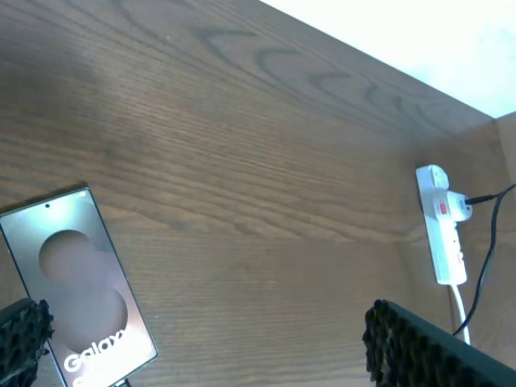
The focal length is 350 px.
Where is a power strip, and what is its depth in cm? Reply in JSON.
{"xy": [448, 210], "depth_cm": 57.5}
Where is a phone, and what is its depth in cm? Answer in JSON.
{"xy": [60, 244], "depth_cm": 29.0}
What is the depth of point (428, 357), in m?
0.07
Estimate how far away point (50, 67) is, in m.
0.33
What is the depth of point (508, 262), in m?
0.76
